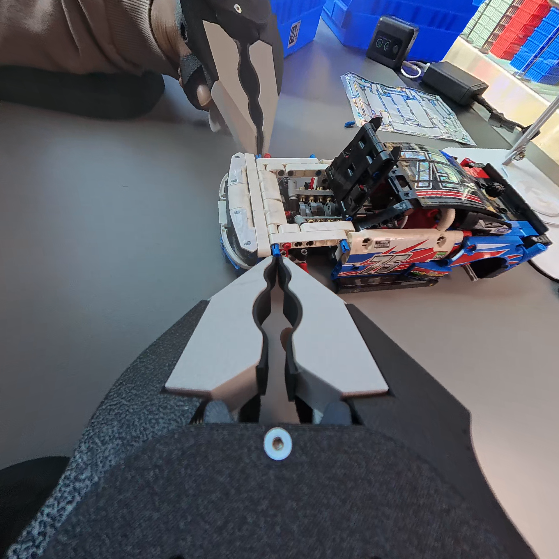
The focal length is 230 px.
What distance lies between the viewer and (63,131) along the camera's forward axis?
0.769 ft

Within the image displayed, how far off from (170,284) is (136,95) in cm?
24.1

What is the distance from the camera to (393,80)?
452 millimetres

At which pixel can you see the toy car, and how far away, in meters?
(378,217), 0.163 meters

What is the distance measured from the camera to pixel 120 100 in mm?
254

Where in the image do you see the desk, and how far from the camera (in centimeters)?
(106, 242), 18.2 centimeters

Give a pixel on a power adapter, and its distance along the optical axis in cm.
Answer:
(453, 80), 43.3 cm

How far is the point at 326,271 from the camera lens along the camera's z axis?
0.668 ft

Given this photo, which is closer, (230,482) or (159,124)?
(230,482)

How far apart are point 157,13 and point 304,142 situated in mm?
178

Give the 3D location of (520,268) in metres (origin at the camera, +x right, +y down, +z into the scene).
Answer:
(0.251, -0.011, 0.244)

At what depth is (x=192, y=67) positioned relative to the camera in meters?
0.199

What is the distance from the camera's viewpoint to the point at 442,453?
52 millimetres

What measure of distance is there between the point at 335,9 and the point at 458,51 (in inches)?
181.66

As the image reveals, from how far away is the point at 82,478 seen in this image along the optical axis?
0.047 meters

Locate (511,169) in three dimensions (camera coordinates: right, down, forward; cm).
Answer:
(32.9, -15.6, 33.3)

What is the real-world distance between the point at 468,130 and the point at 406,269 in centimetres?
38.0

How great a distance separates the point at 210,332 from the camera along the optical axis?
0.082 meters

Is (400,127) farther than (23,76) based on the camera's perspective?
Yes

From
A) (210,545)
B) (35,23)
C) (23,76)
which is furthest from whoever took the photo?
(23,76)

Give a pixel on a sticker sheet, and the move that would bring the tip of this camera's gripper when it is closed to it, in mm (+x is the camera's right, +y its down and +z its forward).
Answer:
(402, 111), offset (203, -262, 235)
